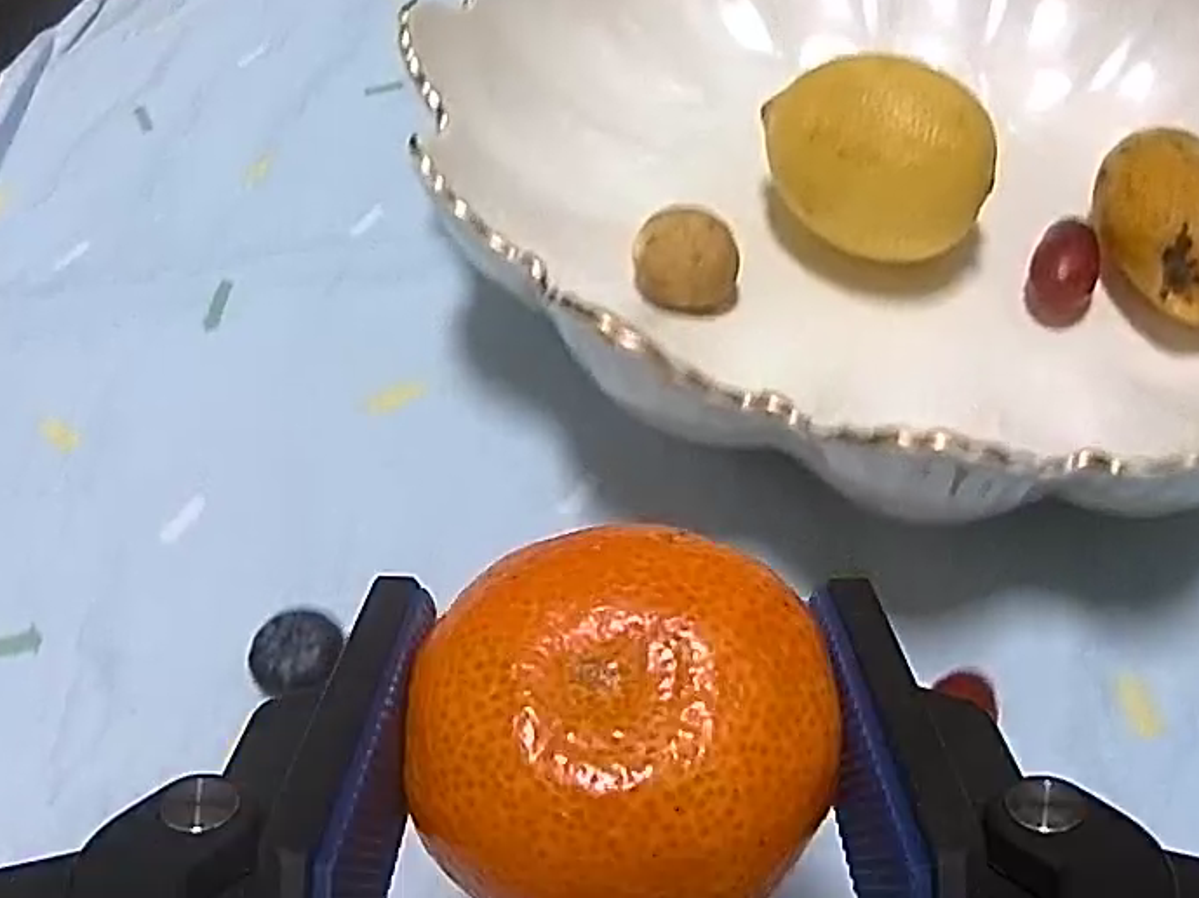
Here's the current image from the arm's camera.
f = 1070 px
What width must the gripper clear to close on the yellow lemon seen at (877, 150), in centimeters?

5.7 centimeters.

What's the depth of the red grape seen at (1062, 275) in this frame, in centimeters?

26.0 centimeters.

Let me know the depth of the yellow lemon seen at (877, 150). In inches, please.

9.9 inches.

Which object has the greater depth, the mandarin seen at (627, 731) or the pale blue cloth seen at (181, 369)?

The pale blue cloth.

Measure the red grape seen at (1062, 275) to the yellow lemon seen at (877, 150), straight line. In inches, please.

2.4 inches.

